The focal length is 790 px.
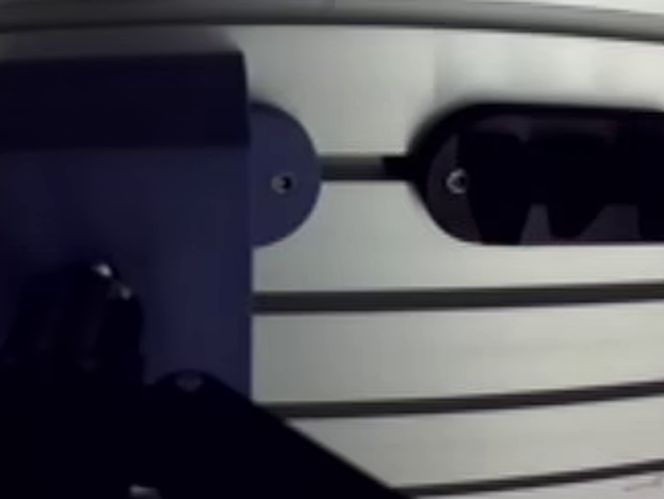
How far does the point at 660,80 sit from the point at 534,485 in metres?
0.188

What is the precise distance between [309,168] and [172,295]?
72 mm

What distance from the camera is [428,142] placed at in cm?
23.8

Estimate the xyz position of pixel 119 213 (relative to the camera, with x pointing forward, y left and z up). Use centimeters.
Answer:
(16.4, 4.6, 0.8)

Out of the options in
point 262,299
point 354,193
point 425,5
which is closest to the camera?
point 425,5

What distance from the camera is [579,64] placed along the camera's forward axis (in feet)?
0.770

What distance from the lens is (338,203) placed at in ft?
0.818

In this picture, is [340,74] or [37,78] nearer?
[37,78]

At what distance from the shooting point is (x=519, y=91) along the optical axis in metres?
0.237

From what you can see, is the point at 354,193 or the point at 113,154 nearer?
the point at 113,154

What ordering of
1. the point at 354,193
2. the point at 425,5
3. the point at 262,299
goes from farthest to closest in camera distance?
the point at 262,299, the point at 354,193, the point at 425,5

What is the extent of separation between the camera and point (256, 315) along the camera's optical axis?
0.268m

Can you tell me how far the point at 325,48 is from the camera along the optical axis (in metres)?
0.223

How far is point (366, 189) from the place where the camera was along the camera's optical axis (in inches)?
9.76

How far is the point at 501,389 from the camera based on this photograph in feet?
0.983

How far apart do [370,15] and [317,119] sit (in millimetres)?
35

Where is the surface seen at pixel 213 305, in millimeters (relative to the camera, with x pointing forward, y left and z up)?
(178, 27, -13)

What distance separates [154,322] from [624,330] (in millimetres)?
194

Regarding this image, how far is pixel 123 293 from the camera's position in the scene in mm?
170

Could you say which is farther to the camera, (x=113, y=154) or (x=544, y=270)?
(x=544, y=270)

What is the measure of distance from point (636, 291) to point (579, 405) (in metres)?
0.056

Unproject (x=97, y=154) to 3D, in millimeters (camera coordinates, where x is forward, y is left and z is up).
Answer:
(157, 49, 20)

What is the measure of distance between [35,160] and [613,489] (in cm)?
30.3
